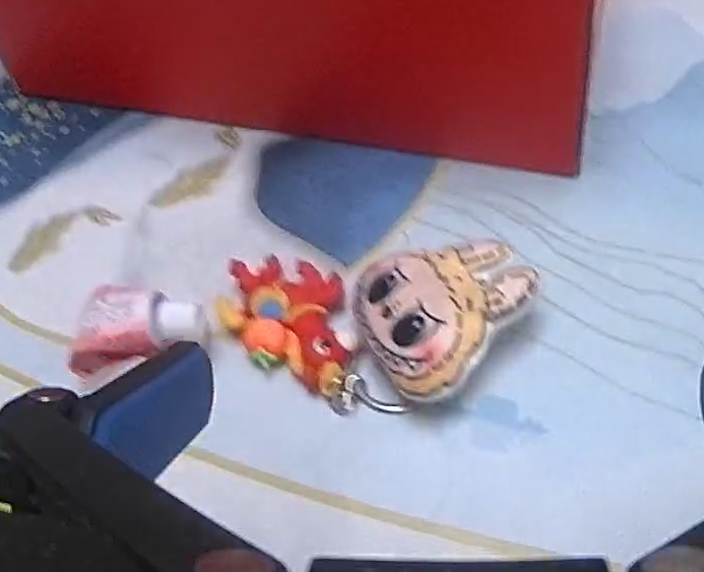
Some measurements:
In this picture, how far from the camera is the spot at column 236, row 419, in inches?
The depth is 9.6 inches.
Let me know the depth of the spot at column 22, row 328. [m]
I'd say 0.277 meters.
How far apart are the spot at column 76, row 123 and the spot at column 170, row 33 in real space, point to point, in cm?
Approximately 8.7 centimeters.
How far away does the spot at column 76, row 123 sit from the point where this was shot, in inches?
Somewhere near 13.3 inches.
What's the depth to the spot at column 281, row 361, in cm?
Maybe 25.1 centimeters.
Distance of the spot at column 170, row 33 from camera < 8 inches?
No
